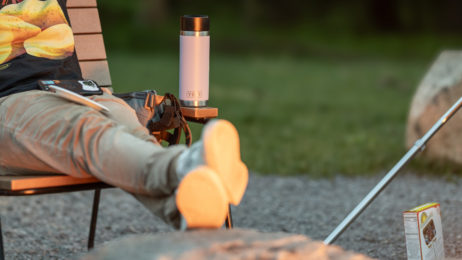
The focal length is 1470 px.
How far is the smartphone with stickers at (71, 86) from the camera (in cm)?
485.2
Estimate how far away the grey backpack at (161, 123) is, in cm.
515.6
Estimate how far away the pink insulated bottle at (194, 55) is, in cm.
522.7
